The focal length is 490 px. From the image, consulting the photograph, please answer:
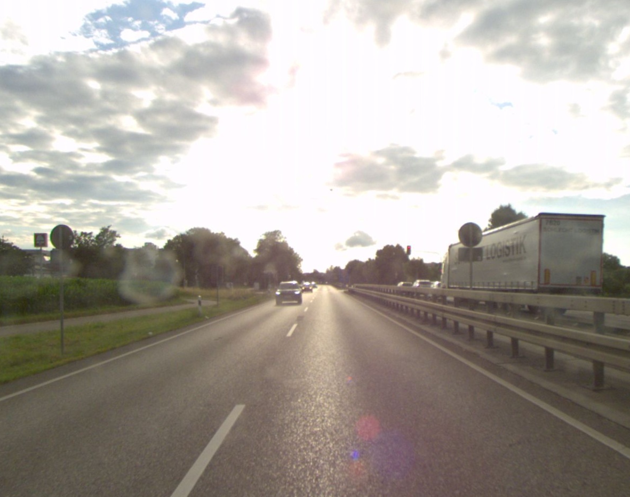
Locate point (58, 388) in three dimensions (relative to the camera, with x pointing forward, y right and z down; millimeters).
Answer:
(8140, -4283, 2371)

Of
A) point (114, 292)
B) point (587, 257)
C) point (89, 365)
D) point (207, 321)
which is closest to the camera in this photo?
point (89, 365)

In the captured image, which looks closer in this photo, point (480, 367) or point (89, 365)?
point (480, 367)

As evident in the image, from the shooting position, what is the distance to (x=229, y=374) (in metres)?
8.92

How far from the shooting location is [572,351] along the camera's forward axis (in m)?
5.99

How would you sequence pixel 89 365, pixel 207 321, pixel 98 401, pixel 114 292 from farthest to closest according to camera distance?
pixel 114 292 > pixel 207 321 > pixel 89 365 > pixel 98 401

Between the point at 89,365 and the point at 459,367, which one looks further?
the point at 89,365

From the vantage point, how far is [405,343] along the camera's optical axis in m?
11.8

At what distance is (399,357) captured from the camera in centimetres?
974

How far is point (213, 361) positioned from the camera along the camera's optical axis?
10479mm

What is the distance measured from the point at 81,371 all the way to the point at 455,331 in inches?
352

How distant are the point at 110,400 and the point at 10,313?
18.7 meters

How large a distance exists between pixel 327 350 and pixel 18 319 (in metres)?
16.8

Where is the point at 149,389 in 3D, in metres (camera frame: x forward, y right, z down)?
(7.86, -2.68, 2.32)

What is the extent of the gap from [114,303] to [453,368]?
2943 cm

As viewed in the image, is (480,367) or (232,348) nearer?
(480,367)

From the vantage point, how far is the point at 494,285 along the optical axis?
23098mm

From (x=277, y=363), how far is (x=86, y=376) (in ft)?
11.9

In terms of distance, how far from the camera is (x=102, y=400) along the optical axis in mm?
7216

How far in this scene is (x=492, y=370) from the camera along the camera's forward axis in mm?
8057

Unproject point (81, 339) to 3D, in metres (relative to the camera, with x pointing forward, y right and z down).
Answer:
(17.40, -8.26, 3.29)

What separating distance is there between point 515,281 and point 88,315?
22310mm

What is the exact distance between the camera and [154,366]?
33.8 feet
